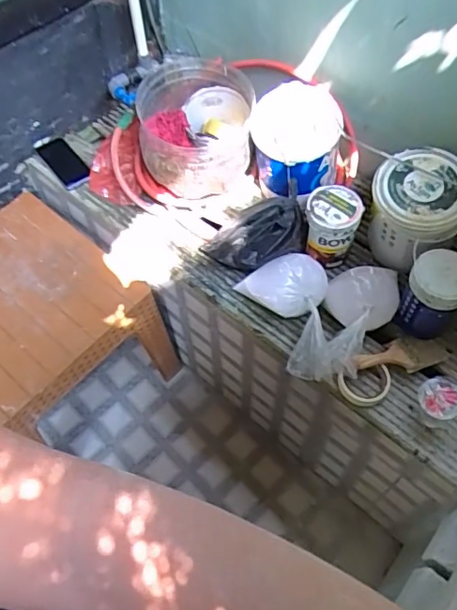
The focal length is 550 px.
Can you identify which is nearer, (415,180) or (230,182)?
(415,180)

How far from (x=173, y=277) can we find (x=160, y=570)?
97.3 cm

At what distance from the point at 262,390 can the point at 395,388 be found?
396mm

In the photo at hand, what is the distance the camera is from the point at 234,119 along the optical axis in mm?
1191

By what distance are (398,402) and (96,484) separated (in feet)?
2.798

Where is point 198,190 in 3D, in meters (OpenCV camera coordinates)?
(-0.064, -0.244, 1.163)

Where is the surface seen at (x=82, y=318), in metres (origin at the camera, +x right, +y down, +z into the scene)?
(-0.320, 0.029, 1.206)

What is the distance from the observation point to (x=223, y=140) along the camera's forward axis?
116.3 centimetres

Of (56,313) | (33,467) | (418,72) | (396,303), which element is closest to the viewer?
(33,467)

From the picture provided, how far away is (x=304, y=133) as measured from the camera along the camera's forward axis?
3.484ft

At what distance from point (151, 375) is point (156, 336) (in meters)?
0.282

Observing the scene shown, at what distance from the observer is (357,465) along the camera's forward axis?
125.3 centimetres

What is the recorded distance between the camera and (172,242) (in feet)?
3.888

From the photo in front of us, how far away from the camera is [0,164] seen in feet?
4.142

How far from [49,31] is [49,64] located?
7.8 cm

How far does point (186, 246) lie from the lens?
1186 mm

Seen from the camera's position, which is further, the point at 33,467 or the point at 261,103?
the point at 261,103

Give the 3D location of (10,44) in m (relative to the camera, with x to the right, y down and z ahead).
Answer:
(-0.428, -0.513, 1.071)

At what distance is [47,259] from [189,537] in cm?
112.8

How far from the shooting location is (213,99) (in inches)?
46.18

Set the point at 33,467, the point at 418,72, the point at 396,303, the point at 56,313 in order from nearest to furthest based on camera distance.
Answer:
the point at 33,467, the point at 418,72, the point at 396,303, the point at 56,313

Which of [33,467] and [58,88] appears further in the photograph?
[58,88]

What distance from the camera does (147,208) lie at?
1.232 m
